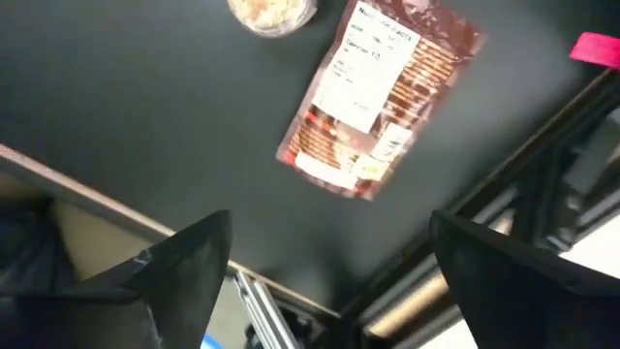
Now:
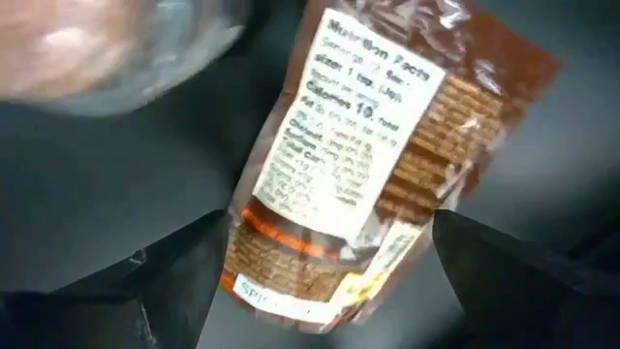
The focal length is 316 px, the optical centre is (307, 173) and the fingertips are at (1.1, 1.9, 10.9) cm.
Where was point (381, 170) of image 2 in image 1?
[383, 90]
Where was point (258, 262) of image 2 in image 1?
[311, 142]
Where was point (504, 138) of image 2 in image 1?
[455, 77]
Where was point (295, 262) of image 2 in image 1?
[332, 142]
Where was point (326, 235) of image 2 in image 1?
[351, 127]
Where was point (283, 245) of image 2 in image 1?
[326, 131]
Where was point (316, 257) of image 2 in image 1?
[344, 141]
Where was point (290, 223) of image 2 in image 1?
[330, 117]
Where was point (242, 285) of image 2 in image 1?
[300, 157]
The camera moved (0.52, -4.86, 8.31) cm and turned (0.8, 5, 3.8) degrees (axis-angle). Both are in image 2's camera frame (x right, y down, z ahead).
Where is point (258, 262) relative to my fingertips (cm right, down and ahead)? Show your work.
In image 1: (311, 142)
Lens distortion: small
With the camera's turn undone = (311, 142) rotated by (-0.8, -5, -3.8) degrees = (281, 147)
Shift in y = 147 - 262 = -115 px
Pixels from centre = 147 - 173 = -26 px
Depth = (focal length * move down - pixels from centre * move ahead) / shift = (316 * (-4.86) - (-26) * 8.31) / (-115) = (-1535.76 - (-216.06)) / (-115) = -1319.7 / (-115) = 11.5 cm
Right of the camera = (x - centre x) * depth / focal length = (258 - 307) * 11.5 / 316 = -1.8 cm
Down from the camera = (y - centre y) * depth / focal length = (262 - 173) * 11.5 / 316 = 3.2 cm
From the fingertips = (right, down, depth) - fingertips = (-1.8, 3.2, 11.5) - (1.1, 1.9, 10.9) = (-2.9, 1.3, 0.6) cm
Would the fingertips close on that exact spot? maybe
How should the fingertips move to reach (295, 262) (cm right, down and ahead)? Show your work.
In image 1: (332, 142)
Lens distortion: small
With the camera's turn undone = (332, 142) rotated by (-0.8, -5, -3.8) degrees = (302, 146)
Shift in y = 146 - 262 = -116 px
Pixels from centre = 146 - 173 = -27 px
Depth = (focal length * move down - pixels from centre * move ahead) / shift = (316 * (-4.86) - (-27) * 8.31) / (-116) = (-1535.76 - (-224.37)) / (-116) = -1311.39 / (-116) = 11.3 cm
Right of the camera = (x - centre x) * depth / focal length = (295 - 307) * 11.3 / 316 = -0.4 cm
Down from the camera = (y - centre y) * depth / focal length = (262 - 173) * 11.3 / 316 = 3.2 cm
From the fingertips = (right, down, depth) - fingertips = (-0.4, 3.2, 11.3) - (1.1, 1.9, 10.9) = (-1.5, 1.3, 0.4) cm
Would the fingertips close on that exact spot? maybe
